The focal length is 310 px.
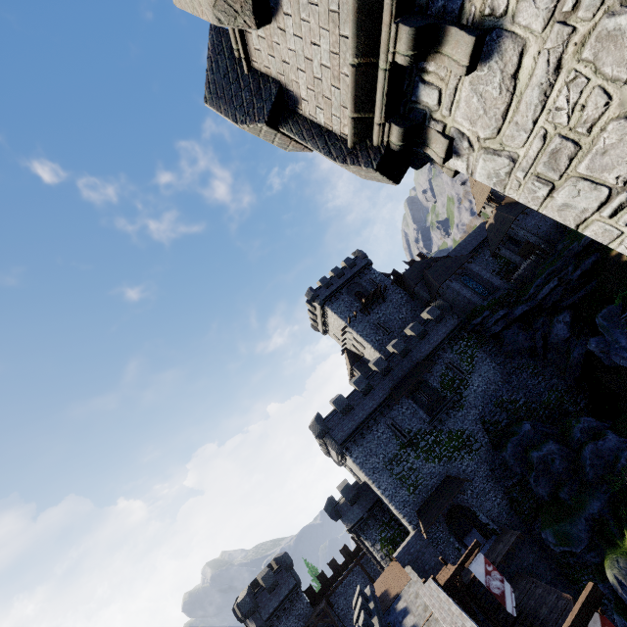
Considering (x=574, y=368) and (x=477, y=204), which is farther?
(x=477, y=204)

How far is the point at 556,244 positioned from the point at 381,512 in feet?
118

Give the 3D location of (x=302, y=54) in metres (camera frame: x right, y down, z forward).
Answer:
(-0.15, -3.45, 4.17)

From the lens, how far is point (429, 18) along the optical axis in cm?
307

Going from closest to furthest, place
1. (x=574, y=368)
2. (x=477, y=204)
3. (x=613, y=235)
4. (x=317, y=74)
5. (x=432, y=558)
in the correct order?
(x=613, y=235), (x=317, y=74), (x=432, y=558), (x=574, y=368), (x=477, y=204)

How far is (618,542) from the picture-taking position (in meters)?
20.5

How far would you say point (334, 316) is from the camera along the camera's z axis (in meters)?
45.2

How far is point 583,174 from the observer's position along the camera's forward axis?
299cm

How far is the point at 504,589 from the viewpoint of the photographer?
1703 centimetres

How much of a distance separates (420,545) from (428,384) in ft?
46.7

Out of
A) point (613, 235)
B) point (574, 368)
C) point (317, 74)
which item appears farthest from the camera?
point (574, 368)

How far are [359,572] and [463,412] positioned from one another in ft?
78.8

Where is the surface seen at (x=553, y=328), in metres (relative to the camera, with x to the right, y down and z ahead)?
(24.09, 1.53, 31.53)

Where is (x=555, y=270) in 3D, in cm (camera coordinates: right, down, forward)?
(2519, -443, 3256)

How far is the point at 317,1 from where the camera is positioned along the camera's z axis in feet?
11.5

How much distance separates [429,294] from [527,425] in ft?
62.0

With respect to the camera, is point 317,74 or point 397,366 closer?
point 317,74

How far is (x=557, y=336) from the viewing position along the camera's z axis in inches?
1229

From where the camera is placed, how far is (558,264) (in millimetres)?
32375

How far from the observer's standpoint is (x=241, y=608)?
33500 mm

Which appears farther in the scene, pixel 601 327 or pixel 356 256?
pixel 356 256

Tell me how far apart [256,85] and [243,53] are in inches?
18.1

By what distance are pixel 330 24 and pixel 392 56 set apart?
0.91m
